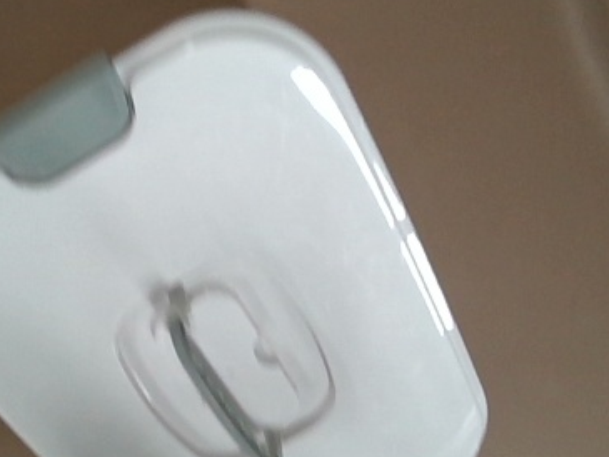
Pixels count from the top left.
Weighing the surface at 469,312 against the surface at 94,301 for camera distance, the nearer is the surface at 94,301.
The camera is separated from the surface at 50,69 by 16.0 in.
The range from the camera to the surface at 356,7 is 17.4 in.
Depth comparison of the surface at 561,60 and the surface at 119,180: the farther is the surface at 561,60.
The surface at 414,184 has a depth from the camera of 19.7 in.
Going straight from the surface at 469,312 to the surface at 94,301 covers 13.7 in.
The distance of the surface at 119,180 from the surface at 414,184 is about 10.6 in.
